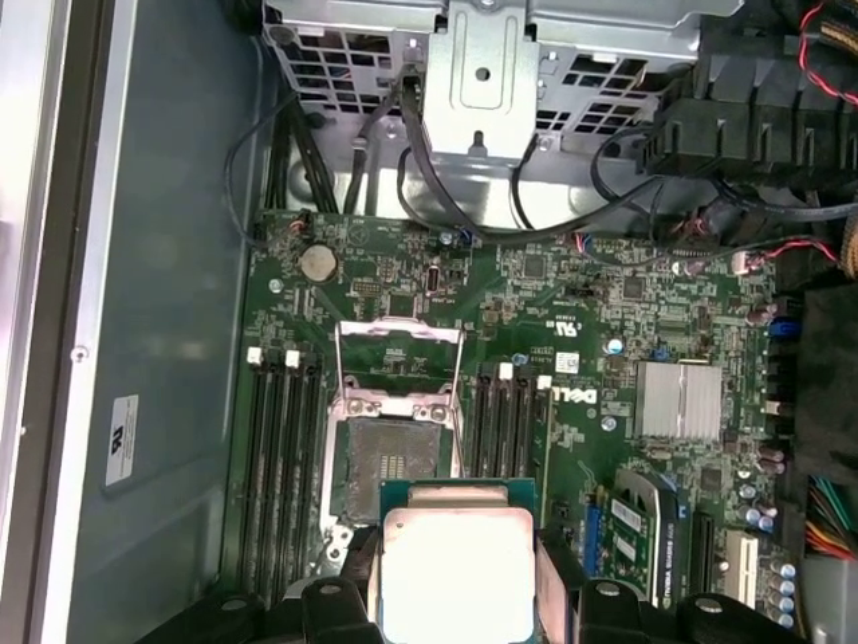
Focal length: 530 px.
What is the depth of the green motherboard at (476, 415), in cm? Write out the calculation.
Physical span ~ 30.2 cm
Edge pixels: (236, 404), (765, 430)
Apparent span = sqrt((765 - 236)**2 + (430 - 404)**2) = 530 px
Depth = focal length * physical span / apparent span = 530 * 30.2 / 530 = 30.2 cm
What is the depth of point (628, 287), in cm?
30.7
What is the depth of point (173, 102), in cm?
20.8
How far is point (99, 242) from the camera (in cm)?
15.1
